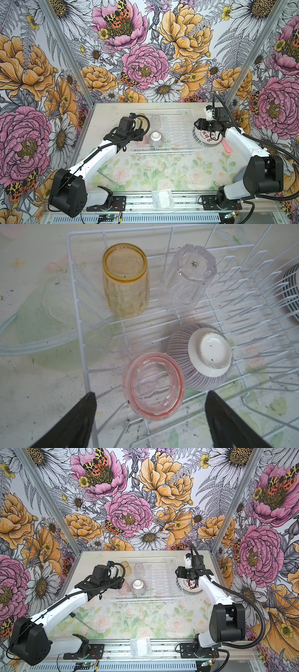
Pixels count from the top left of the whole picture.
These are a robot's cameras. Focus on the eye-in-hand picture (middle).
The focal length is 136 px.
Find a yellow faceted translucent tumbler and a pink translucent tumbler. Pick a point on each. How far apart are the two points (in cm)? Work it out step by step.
Yellow faceted translucent tumbler: at (125, 282), depth ≈ 17.9 cm
Pink translucent tumbler: at (153, 386), depth ≈ 24.4 cm
Offset across the image ≈ 16.2 cm
Depth offset = 24.4 - 17.9 = 6.5 cm
Distance = √(offset across the image² + depth offset²) = √(16.2² + 6.5²) = 17.5 cm
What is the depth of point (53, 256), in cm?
30.2
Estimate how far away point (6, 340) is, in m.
0.236
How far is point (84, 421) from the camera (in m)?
0.080
